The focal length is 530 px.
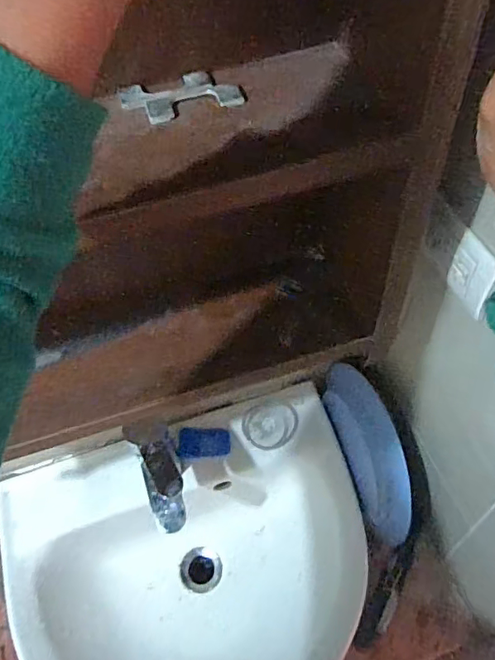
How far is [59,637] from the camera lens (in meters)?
0.645

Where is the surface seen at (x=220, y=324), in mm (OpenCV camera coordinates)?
(-25, -6, 500)

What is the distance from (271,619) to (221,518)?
0.148 meters

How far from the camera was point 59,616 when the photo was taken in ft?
2.173

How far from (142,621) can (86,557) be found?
113 mm

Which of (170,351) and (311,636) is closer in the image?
(170,351)

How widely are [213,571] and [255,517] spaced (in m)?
0.095

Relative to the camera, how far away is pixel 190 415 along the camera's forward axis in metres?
0.764

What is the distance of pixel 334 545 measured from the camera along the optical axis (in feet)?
2.263

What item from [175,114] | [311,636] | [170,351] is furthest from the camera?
[311,636]

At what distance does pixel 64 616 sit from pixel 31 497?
0.154 m

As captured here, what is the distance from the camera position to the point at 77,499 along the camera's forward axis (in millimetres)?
737

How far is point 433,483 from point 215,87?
550 millimetres

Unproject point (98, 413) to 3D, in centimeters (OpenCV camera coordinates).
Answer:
(-12.8, 7.2, 45.5)

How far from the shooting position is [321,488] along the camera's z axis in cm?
72.7

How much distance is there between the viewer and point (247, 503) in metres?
0.781

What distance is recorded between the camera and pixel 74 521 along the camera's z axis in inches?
28.63

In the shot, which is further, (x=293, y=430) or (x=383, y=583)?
(x=293, y=430)

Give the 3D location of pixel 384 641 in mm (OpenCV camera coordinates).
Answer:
(165, 376, 645)

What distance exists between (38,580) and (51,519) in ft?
0.244

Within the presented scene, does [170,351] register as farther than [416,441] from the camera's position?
No

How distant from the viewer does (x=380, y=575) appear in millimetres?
673

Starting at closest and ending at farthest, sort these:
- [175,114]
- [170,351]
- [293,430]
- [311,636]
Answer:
1. [175,114]
2. [170,351]
3. [311,636]
4. [293,430]
